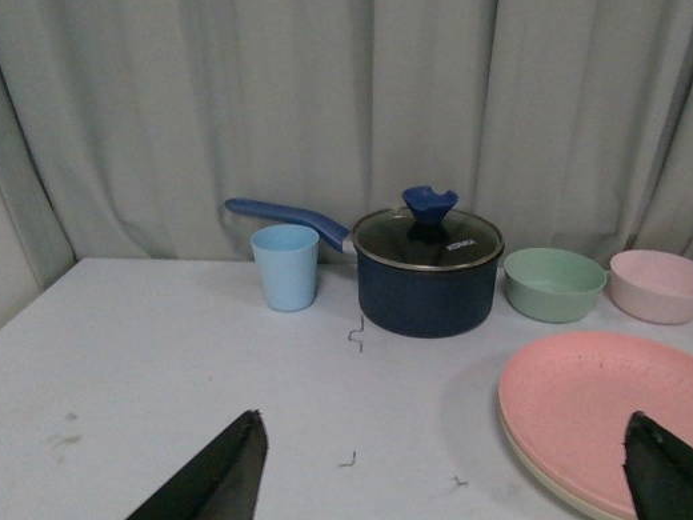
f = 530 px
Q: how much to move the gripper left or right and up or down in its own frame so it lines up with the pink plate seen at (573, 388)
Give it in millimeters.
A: right by 169 mm; down by 248 mm
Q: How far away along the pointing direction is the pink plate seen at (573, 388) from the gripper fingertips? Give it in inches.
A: 12.3 in
